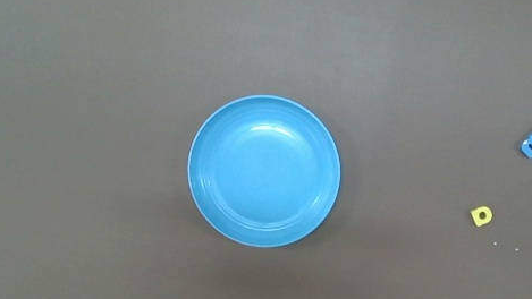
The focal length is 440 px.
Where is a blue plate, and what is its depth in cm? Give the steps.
Location: (264, 170)
Edge pixels: (188, 171), (339, 171)
Size in the image = 339 − 188 = 151 px
Physical size ≈ 19.5 cm
Distance from the camera = focal length × physical size ÷ size in the image = 440 × 19.5 ÷ 151 = 56.8 cm
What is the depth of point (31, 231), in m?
0.615
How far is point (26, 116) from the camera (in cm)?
58.2
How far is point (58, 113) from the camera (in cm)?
58.0
